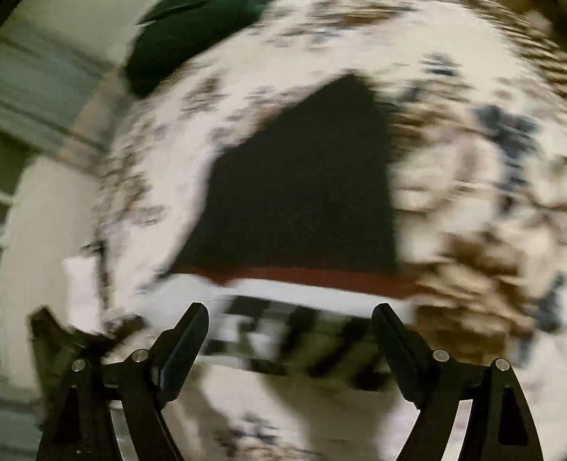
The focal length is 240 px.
Q1. Which of the spot at pixel x=441, y=225 and the spot at pixel x=206, y=143 is at the front, depth-wise? Use a full sentence.
A1. For the spot at pixel x=441, y=225 versus the spot at pixel x=206, y=143, closer to the camera is the spot at pixel x=441, y=225.

Q2. Depth estimate for the spot at pixel x=489, y=295, please. In m, please. Use a full sentence.
A2. Seen from the camera, the spot at pixel x=489, y=295 lies at a depth of 0.119 m.

Q3. Range to the spot at pixel x=194, y=145, in m? Use a full sentence.
A3. The z-distance from the camera to the spot at pixel x=194, y=145 is 0.378 m.

Q4. Compute the depth of the spot at pixel x=191, y=167 in camera coordinates. In m, please. Use a full sentence.
A4. From the viewpoint of this photo, the spot at pixel x=191, y=167 is 0.359 m away.

Q5. What distance separates the spot at pixel x=441, y=225 from the spot at pixel x=489, y=295, in m? Use a full sentence.
A5. The segment joining the spot at pixel x=441, y=225 and the spot at pixel x=489, y=295 has a length of 0.067 m.

Q6. What's the depth of the spot at pixel x=143, y=178 in this frame, in m? Use a full sentence.
A6. The spot at pixel x=143, y=178 sits 0.471 m from the camera.

Q7. How far apart are the spot at pixel x=194, y=145 and the spot at pixel x=286, y=402 in real space, point to point, in m? Use a full sentence.
A7. Measured point to point, the spot at pixel x=194, y=145 and the spot at pixel x=286, y=402 are 0.399 m apart.

Q8. How far is the spot at pixel x=191, y=167 located from the spot at pixel x=206, y=143, in m? Use a full sentence.
A8. Going straight from the spot at pixel x=191, y=167 to the spot at pixel x=206, y=143 covers 0.045 m.

